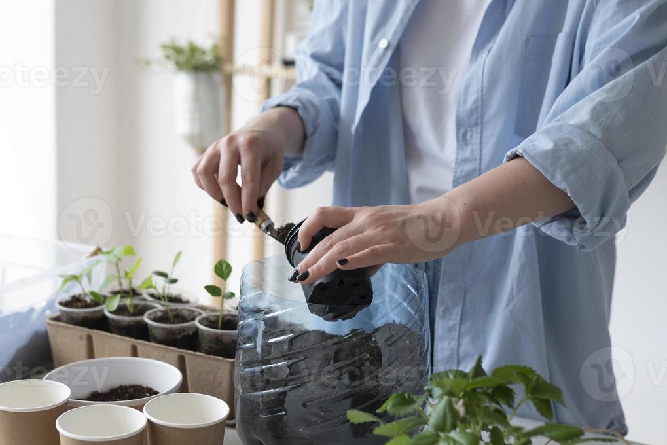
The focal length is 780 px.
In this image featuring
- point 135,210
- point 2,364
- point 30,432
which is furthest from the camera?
point 135,210

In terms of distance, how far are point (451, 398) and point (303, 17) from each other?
1.74 metres

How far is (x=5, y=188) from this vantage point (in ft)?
7.00

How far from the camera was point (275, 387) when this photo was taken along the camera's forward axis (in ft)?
2.58

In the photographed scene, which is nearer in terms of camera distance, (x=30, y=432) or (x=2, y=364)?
(x=30, y=432)

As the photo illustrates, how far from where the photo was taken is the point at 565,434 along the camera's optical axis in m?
0.61

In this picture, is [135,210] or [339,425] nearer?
[339,425]

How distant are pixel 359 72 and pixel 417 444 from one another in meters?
0.70

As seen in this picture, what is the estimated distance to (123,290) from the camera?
1074 mm

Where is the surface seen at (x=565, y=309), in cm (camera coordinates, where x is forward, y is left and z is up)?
(108, -32, -12)

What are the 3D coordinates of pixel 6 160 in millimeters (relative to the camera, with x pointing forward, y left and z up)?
(2124, 897, 171)

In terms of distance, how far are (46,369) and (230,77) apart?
1.32 m

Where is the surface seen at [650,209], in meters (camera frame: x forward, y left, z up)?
(1.93, -0.77, 0.03)

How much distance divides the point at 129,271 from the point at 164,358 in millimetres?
156

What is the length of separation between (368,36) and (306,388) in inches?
22.6

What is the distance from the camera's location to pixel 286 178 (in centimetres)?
121

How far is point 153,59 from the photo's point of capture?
2.36 metres

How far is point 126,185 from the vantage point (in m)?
2.49

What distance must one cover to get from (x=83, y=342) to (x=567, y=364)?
0.65 m

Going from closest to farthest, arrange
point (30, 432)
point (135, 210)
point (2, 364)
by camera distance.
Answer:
point (30, 432), point (2, 364), point (135, 210)

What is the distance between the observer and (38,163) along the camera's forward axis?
2.13 m

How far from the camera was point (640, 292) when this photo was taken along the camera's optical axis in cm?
198

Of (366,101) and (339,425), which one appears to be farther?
(366,101)
